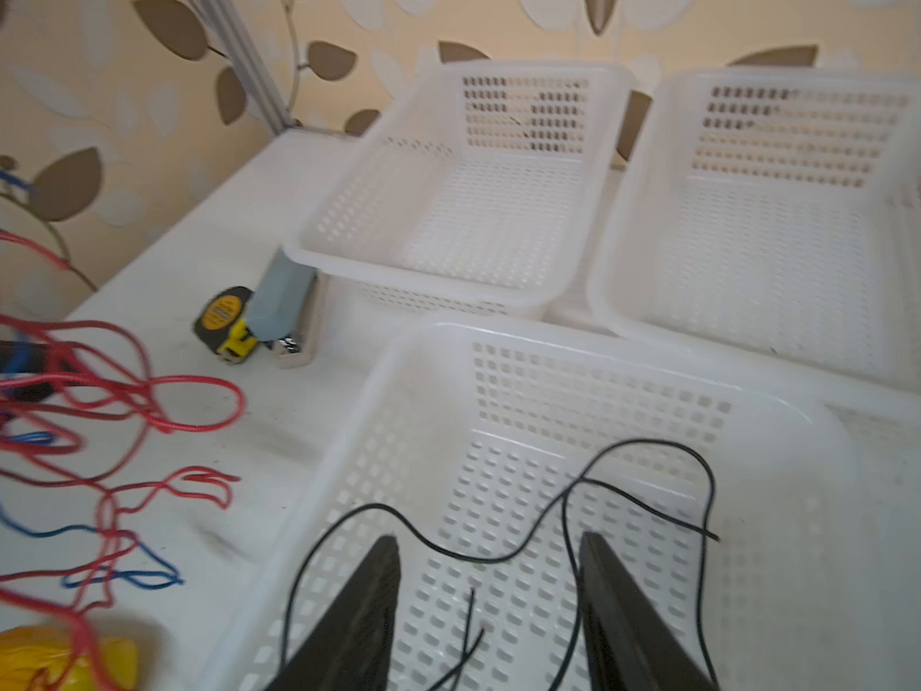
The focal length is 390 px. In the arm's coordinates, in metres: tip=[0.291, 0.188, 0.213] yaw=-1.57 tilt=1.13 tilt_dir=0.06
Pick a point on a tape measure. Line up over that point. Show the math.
Tape measure: at (223, 332)
Going straight down, the gripper lands at: (523, 619)
Offset right in the picture ~ -0.291 m
Offset up in the picture ~ 0.229 m
Picture right, in the arm's axes = (cos(yaw), sin(yaw)) = (cos(-1.57), sin(-1.57)) = (0.001, -1.000)
Picture up, in the arm's axes = (-sin(yaw), cos(yaw)) = (1.000, 0.001)
Move = offset right * picture right + offset up * picture up = -0.291 * (0.001, -1.000) + 0.229 * (1.000, 0.001) = (0.229, 0.291) m
Target = tip + move = (0.291, 0.188) + (0.229, 0.291) = (0.520, 0.479) m
Length of the move = sqrt(0.229**2 + 0.291**2) = 0.370 m
Lined up to begin with (within 0.02 m)? 0.370 >= 0.02, so no
